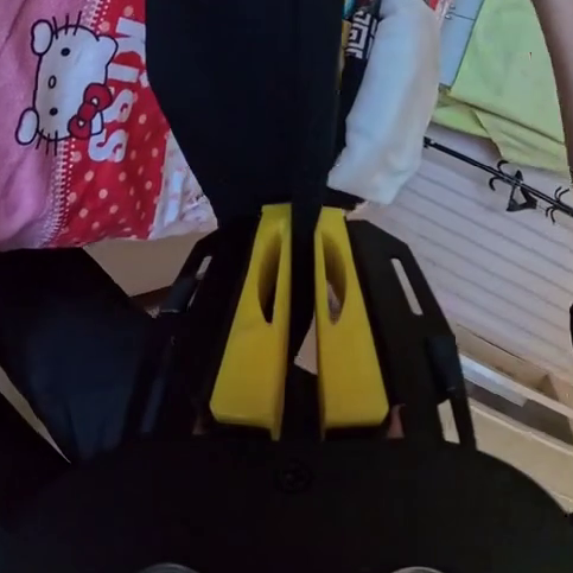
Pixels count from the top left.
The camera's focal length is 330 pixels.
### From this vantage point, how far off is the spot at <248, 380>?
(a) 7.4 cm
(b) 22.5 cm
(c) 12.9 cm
a

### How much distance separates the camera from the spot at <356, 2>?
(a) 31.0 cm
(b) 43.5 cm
a

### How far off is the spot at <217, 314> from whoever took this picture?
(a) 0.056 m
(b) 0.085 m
b

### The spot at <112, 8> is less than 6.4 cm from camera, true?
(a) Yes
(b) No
b

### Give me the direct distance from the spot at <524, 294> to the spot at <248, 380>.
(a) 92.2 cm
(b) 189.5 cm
b

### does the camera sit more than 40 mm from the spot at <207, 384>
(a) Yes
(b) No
a

